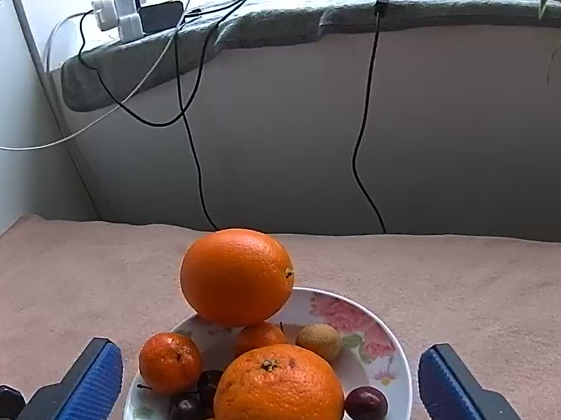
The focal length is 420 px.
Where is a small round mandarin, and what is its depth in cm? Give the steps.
Position in the image: (169, 362)
Opposite edges: (138, 363), (203, 363)
Size in the image = 203 - 138 = 65 px
Actual size ~ 4.1 cm
Depth = focal length * actual size / size in the image = 420 * 4.1 / 65 = 26.5 cm
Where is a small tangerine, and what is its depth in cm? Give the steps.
Position in the image: (259, 335)
Opposite edges: (236, 342), (283, 331)
Size in the image = sqrt((283 - 236)**2 + (342 - 331)**2) = 48 px
Actual size ~ 3.2 cm
Depth = focal length * actual size / size in the image = 420 * 3.2 / 48 = 28.0 cm
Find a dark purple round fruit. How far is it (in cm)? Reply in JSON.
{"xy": [367, 404], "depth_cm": 20.8}
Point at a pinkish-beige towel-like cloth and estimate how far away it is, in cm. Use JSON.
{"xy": [538, 321], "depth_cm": 25.9}
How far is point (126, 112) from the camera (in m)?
0.567
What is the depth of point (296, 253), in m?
0.388
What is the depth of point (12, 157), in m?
0.561
